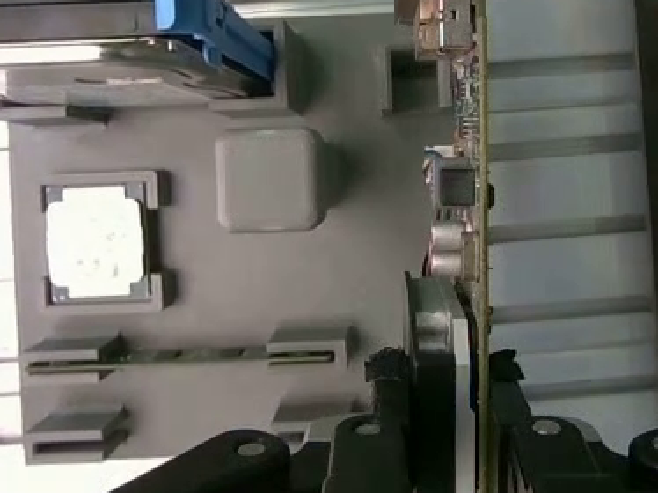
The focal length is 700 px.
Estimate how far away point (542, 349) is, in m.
0.339
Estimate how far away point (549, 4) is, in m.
0.337
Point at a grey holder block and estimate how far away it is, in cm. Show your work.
Location: (67, 437)
Endpoints: (73, 412), (77, 460)
Size in the image = √((77 - 73)² + (460 - 412)²) = 48 px
Real size ≈ 2.2 cm
Distance from the camera = focal length · real size / size in the image = 700 · 2.2 / 48 = 32.1 cm
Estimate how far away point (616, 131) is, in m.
0.337
